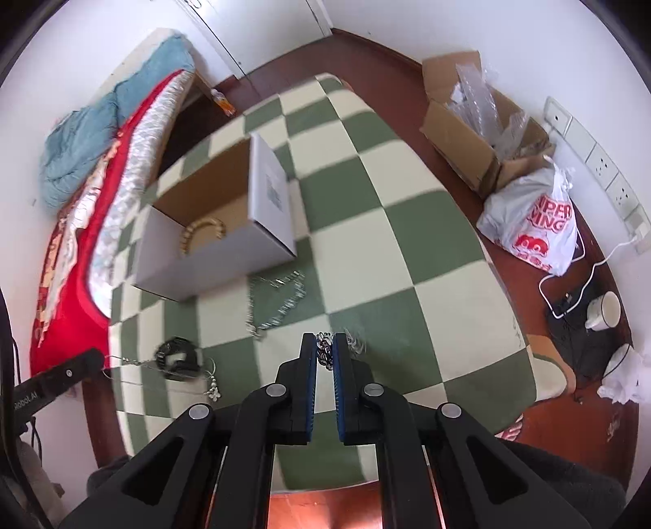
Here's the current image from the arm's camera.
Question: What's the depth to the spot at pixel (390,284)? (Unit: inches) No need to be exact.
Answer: 8

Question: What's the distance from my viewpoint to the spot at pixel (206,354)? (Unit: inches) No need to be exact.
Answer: 9

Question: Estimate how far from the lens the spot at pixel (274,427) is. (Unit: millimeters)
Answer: 62

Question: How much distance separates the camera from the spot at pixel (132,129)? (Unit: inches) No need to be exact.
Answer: 27

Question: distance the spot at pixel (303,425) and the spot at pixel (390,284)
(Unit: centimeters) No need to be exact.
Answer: 15

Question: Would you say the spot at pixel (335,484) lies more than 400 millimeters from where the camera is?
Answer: no

